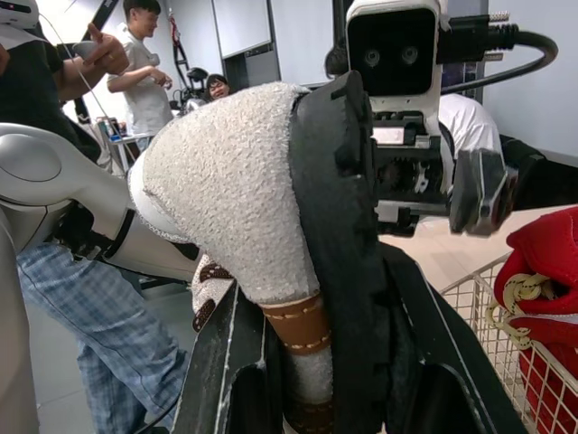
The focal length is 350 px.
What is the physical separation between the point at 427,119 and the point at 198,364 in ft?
0.49

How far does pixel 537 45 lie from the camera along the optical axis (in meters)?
0.16

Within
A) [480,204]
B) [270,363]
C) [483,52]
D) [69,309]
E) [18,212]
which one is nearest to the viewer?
[270,363]

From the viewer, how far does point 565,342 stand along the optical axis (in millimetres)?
179

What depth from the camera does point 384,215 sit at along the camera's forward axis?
163 millimetres

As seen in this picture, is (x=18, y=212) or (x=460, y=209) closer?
(x=460, y=209)

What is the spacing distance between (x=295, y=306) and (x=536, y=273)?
0.19m

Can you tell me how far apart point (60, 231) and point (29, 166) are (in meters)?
0.05

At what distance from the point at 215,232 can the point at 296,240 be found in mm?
14

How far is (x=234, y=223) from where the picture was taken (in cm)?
5.9

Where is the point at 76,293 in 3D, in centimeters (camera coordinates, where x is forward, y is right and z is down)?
(73.7, -44.2, 14.7)

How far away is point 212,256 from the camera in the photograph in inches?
2.51

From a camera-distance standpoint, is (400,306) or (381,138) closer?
(400,306)

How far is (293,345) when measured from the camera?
6.3 cm

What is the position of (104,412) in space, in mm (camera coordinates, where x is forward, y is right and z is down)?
(893, -464, 480)

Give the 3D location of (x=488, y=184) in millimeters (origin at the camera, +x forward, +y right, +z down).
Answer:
(105, 60, -12)

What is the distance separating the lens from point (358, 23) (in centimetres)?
16.3

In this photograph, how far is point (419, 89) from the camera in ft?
0.56

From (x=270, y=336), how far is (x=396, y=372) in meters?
0.02

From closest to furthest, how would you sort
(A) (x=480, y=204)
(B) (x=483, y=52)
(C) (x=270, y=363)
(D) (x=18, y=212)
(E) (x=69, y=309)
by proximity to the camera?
1. (C) (x=270, y=363)
2. (A) (x=480, y=204)
3. (B) (x=483, y=52)
4. (D) (x=18, y=212)
5. (E) (x=69, y=309)

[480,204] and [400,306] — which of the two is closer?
[400,306]

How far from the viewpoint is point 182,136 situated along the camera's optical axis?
0.214 ft

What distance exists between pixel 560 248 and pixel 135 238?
0.27 metres
